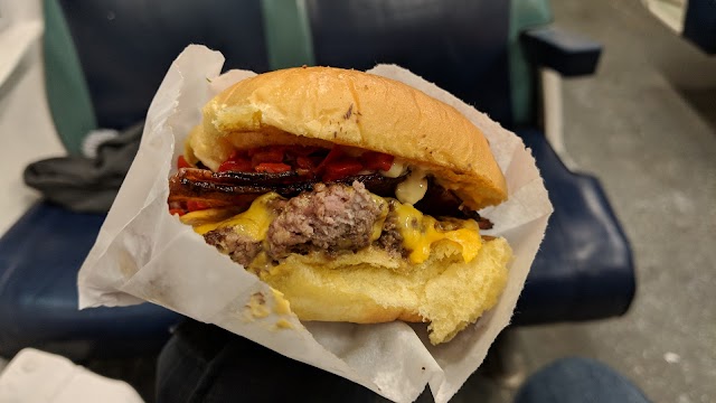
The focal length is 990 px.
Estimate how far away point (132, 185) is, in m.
0.335
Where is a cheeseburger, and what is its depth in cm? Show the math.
Position in the image: (349, 198)
Opposite edges: (191, 131), (507, 265)
Apparent size = √((507 − 191)² + (265 − 131)²) = 343 px
Real size ≈ 11.5 cm
Distance from the camera = focal length × real size / apparent size = 990 × 11.5 / 343 = 33.2 cm
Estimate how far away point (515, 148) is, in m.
0.377
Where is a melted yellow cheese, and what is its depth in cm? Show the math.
Position in the image: (406, 226)
Opposite edges: (196, 226), (480, 240)
Apparent size = √((480 − 196)² + (240 − 226)²) = 284 px
Real size ≈ 9.7 cm
Distance from the camera = focal length × real size / apparent size = 990 × 9.7 / 284 = 33.8 cm
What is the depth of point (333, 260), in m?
0.333
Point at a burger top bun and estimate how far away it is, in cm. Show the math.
Position in the image: (350, 125)
Opposite edges: (209, 101), (489, 150)
Apparent size = √((489 − 209)² + (150 − 101)²) = 284 px
Real size ≈ 9.3 cm
Distance from the camera = focal length × real size / apparent size = 990 × 9.3 / 284 = 32.4 cm
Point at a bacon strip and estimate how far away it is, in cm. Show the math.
Position in the image: (258, 186)
Opposite edges: (169, 186), (404, 177)
Apparent size = √((404 − 169)² + (186 − 177)²) = 235 px
Real size ≈ 7.8 cm
Distance from the camera = focal length × real size / apparent size = 990 × 7.8 / 235 = 32.9 cm
